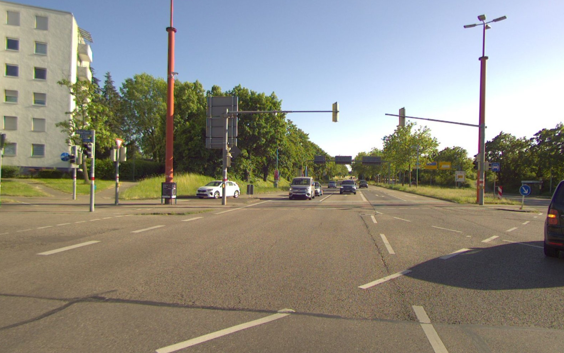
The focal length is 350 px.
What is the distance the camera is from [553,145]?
187 ft

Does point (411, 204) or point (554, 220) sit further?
point (411, 204)

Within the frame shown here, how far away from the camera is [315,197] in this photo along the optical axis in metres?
26.0

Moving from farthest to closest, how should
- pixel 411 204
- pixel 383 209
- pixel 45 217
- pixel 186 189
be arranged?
pixel 186 189 > pixel 411 204 > pixel 383 209 > pixel 45 217

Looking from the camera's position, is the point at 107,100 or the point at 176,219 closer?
the point at 176,219

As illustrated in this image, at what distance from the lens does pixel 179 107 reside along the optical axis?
5900cm

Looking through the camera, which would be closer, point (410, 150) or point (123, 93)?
point (410, 150)

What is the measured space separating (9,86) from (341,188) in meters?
38.4

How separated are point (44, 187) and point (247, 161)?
84.6 ft

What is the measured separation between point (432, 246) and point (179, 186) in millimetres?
27363

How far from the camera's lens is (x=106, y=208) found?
14991 mm

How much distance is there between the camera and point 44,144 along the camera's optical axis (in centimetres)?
3909

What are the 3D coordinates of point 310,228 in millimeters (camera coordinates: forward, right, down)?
(10116, 835, 1429)

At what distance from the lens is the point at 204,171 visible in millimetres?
41595

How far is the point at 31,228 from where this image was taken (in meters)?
9.27

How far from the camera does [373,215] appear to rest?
1404 cm

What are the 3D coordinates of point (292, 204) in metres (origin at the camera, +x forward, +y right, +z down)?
(18.64, 0.57, 1.46)

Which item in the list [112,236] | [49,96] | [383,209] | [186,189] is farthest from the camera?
[49,96]

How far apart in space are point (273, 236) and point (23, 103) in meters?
42.0

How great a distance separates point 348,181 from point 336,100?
19.6 m

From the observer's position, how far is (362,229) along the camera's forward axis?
10.1m

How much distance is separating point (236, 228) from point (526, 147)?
7339 centimetres

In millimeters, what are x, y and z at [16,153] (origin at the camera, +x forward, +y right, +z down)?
(38101, -29328, -2469)
